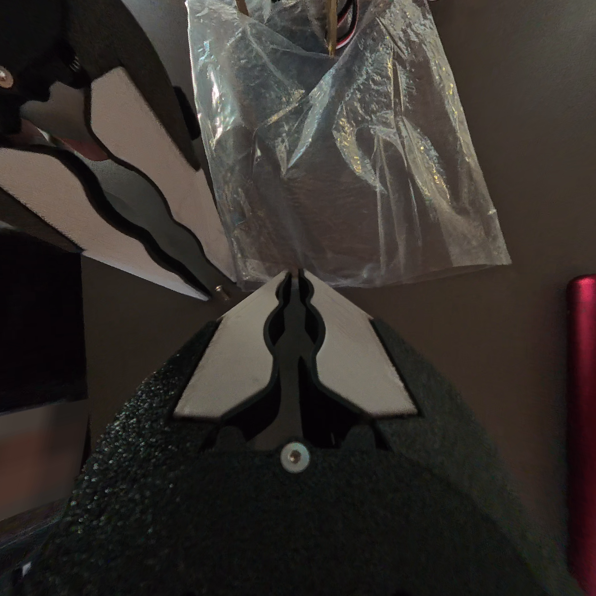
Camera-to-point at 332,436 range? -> 13.7 centimeters
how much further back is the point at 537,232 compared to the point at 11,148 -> 4.7 centimeters
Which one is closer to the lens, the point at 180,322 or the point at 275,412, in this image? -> the point at 275,412
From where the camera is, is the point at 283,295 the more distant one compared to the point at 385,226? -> no
